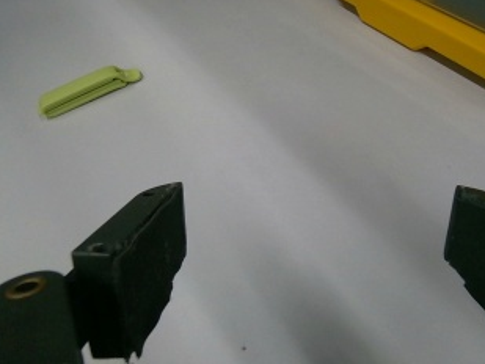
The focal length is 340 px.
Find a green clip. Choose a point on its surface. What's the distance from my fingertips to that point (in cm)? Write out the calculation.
Where the fingertips would meet: at (309, 195), depth ~ 11.2 cm
Green clip: at (107, 79), depth ~ 22.4 cm
Forward = object depth - fingertip depth = 22.4 - 11.2 = 11.2 cm
Right of the fingertips ~ -12.4 cm
Down from the fingertips ~ -7.0 cm
Straight-line distance = sqrt(forward**2 + right**2 + down**2) = sqrt(11.2**2 + (-12.4)**2 + (-7.0)**2) = 18.1 cm
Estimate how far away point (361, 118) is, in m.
0.204
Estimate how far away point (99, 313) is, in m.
0.063
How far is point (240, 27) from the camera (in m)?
0.266
